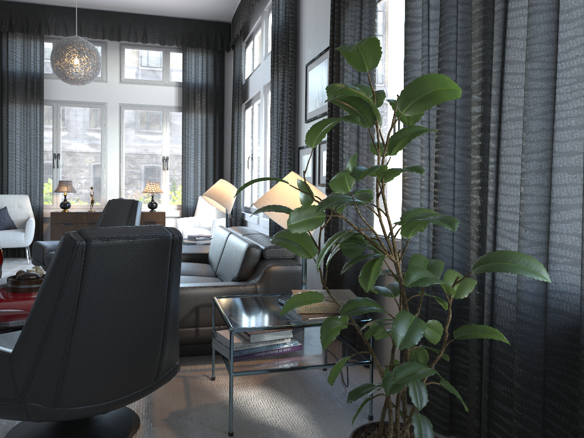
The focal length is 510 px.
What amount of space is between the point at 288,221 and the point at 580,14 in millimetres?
989

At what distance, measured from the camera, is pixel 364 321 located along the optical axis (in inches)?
80.2

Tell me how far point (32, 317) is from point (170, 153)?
5.85 meters

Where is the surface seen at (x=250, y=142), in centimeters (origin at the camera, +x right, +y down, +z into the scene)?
(-56, -75, 674)

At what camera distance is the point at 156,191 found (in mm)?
6670

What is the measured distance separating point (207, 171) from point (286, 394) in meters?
5.15

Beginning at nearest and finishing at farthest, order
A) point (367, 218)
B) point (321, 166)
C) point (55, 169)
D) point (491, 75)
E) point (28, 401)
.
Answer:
point (28, 401)
point (491, 75)
point (367, 218)
point (321, 166)
point (55, 169)

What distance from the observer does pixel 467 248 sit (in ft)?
6.14

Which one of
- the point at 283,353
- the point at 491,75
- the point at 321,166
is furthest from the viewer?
the point at 321,166

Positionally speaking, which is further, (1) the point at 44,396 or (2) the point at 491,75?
(2) the point at 491,75

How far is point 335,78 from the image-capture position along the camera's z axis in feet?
10.1

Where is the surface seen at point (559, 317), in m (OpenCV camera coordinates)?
(0.76, 0.34, 1.44)

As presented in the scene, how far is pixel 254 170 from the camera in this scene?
6.39 metres

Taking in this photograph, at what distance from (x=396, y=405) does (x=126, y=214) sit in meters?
3.89

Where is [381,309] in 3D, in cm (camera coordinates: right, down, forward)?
(25, 31, 141)

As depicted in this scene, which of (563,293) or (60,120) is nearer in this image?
(563,293)

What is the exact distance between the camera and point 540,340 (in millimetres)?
1451

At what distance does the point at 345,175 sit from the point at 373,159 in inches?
53.3

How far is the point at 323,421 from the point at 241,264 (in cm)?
106

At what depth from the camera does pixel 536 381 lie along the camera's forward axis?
1.46m

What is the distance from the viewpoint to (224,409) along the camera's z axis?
214cm

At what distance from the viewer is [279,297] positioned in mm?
2372
